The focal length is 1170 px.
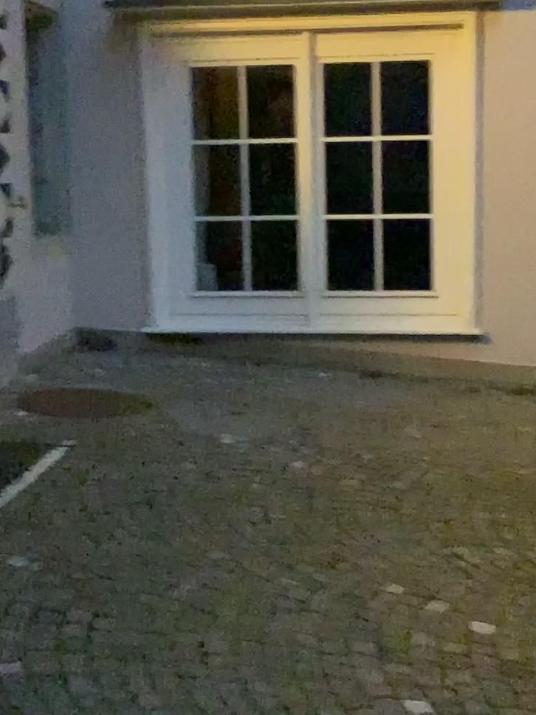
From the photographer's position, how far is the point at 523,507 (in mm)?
4517

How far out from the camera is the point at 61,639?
3.25m

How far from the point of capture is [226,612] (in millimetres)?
3476

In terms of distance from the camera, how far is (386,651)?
3305 millimetres

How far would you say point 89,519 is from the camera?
4132mm

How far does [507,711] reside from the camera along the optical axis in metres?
3.03

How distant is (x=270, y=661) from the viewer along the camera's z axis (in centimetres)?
320

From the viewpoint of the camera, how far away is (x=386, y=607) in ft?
11.8

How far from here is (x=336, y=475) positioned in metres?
4.78
